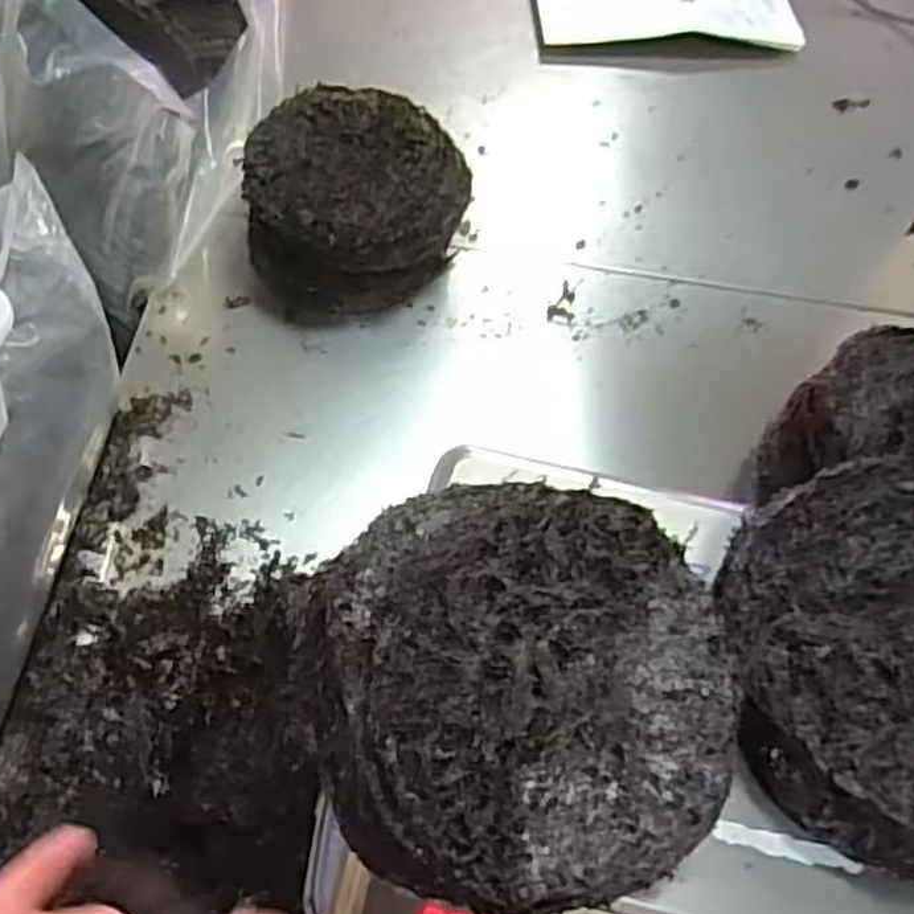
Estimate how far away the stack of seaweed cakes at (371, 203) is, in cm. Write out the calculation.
Edge pixels: (347, 86), (347, 318)
Real size: about 24.4 cm
Apparent size = 318 - 86 = 232 px
Focal length: about 890 px
Distance from the camera = focal length * real size / apparent size = 890 * 24.4 / 232 = 93.6 cm
